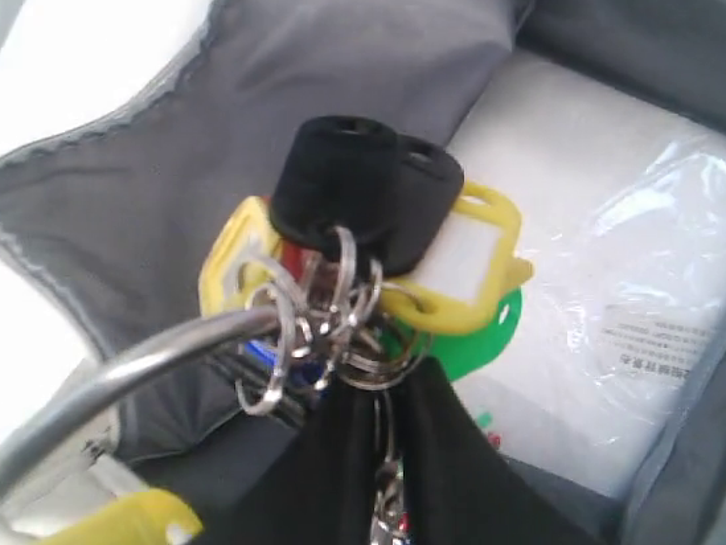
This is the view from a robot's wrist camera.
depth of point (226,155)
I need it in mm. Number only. 384
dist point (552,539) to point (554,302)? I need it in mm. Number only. 268
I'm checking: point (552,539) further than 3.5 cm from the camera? yes
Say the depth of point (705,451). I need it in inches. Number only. 10.0
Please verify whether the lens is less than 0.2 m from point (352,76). no
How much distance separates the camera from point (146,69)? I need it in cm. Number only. 48.7
